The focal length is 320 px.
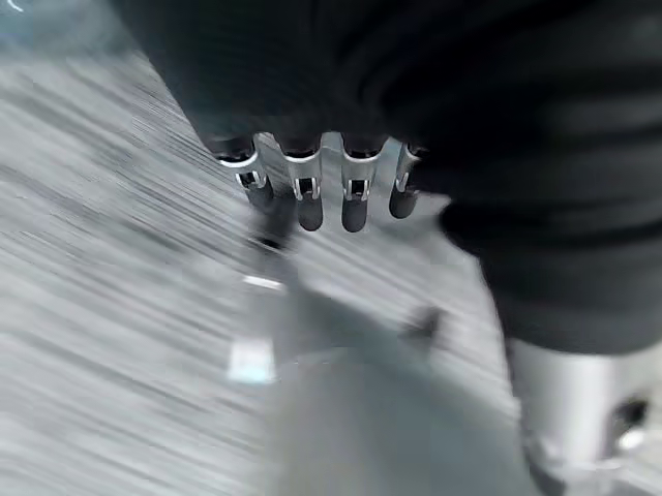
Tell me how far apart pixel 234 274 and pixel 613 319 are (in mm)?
562

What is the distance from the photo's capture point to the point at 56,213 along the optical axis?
0.527 m

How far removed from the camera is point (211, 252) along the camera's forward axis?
1.867 ft

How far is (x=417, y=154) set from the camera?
0.076 metres

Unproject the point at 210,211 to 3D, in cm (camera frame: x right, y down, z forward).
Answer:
(-22.0, -9.7, 55.9)

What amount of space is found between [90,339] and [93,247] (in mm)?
161

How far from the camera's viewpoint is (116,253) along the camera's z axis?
0.550 metres

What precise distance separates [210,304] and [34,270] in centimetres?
28.5

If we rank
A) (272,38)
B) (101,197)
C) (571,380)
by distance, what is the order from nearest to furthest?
(272,38) → (571,380) → (101,197)

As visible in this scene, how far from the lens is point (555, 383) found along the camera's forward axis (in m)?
0.089

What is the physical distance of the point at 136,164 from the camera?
532 millimetres

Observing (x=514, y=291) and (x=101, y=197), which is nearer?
(x=514, y=291)

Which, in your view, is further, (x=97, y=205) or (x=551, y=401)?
(x=97, y=205)

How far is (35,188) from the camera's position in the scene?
51.5 centimetres

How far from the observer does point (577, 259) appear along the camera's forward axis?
0.067 metres

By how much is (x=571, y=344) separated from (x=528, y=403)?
0.124 feet

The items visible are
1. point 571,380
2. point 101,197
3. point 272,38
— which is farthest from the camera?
point 101,197

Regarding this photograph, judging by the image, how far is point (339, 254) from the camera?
1.956 ft

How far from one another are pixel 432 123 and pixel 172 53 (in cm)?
5.5

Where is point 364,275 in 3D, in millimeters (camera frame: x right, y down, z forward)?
(50, 15, 607)

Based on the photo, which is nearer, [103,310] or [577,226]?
[577,226]

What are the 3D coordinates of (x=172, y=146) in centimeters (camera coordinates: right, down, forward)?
(-27.3, -20.0, 53.5)

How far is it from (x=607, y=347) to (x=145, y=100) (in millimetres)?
644
